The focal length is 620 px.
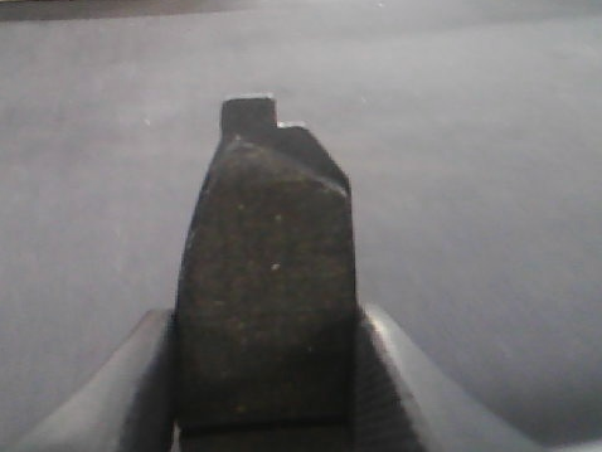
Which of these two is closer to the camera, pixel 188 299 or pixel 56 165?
pixel 188 299

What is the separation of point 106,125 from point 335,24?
47.0 cm

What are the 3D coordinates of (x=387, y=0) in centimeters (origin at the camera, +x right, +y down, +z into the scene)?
(15.7, -41.3, 112.8)

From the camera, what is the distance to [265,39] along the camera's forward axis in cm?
95.6

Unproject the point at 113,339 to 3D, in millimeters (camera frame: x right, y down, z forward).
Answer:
(-136, 83, 451)

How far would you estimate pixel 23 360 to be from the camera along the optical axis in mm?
433

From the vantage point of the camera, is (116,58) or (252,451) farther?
(116,58)

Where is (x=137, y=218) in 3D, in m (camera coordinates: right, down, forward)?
(-0.152, -0.007, 0.570)

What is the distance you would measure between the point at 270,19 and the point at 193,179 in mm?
518

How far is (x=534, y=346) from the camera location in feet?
1.51

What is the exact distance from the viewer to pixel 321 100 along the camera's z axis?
30.79 inches

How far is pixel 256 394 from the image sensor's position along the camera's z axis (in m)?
0.13

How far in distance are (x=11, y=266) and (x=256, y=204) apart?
455 millimetres

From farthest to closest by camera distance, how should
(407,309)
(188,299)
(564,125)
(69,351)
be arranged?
(564,125)
(407,309)
(69,351)
(188,299)

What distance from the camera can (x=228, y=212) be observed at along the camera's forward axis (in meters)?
0.12

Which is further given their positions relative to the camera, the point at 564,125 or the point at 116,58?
the point at 116,58

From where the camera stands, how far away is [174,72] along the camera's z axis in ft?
2.79

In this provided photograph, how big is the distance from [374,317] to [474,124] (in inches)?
25.54

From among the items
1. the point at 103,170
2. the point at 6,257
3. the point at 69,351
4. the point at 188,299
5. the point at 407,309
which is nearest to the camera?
the point at 188,299

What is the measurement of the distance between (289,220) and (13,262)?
460 mm

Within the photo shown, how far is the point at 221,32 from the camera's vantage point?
0.99m

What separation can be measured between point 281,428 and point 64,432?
0.186ft

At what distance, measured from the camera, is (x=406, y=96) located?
2.594ft
